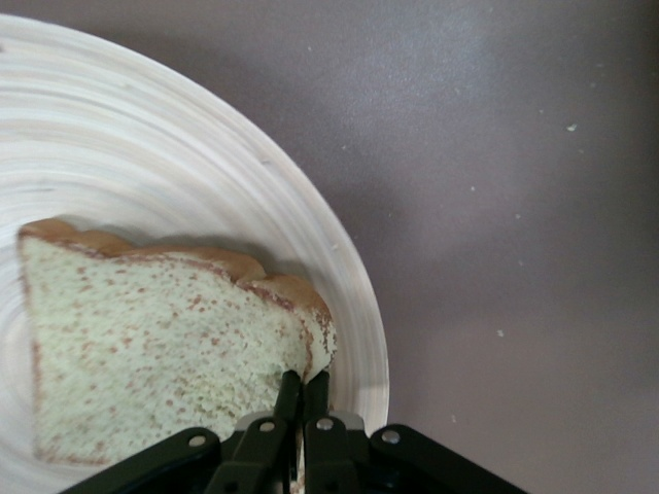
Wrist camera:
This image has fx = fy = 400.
How far off is the plate @ <205, 175> from whoever took this picture in cm?

approx. 15.6 centimetres

Report the point-to-point distance between the bread @ <154, 350> and the plate @ <205, 175>. Report lengths in cm.

approx. 7.4 centimetres

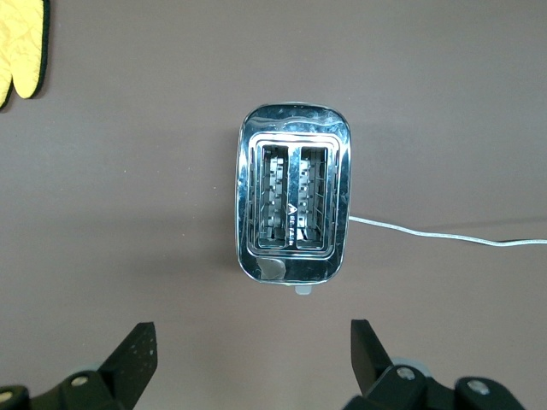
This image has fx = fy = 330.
How far off is the toaster @ <292, 205> from whoever took this picture in cm?

approx. 44.3 centimetres

Report the point-to-point distance between the toaster @ <292, 205> and the surface at <484, 319>. Report lengths in cm.

approx. 49.4 centimetres

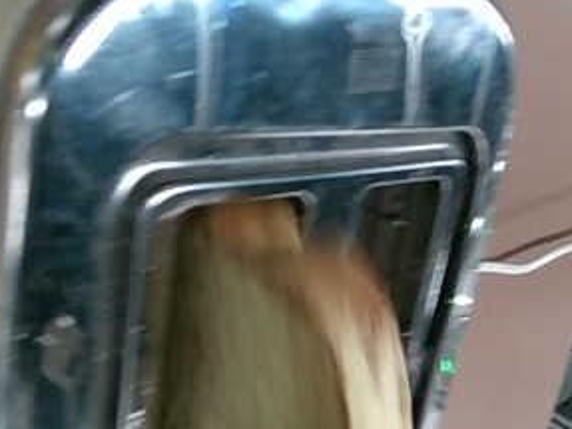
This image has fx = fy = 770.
How far off is the brown bread slice @ <268, 398> from whoever took this picture in cm?

approx. 15.8 centimetres

Report the point-to-point distance between the brown bread slice @ <268, 398> and the surface at <319, 100>. Report lengths in cm.

approx. 6.2 centimetres

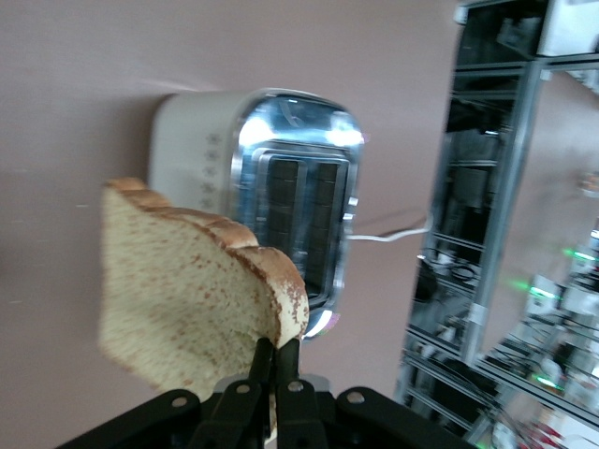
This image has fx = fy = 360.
How far off is the brown crust @ <233, 233> from whoever took this picture in cm?

approx. 16.1 centimetres

Report the point-to-point distance between the brown crust @ <233, 233> and the surface at <309, 404>. Report lengths in cm.

approx. 8.0 centimetres

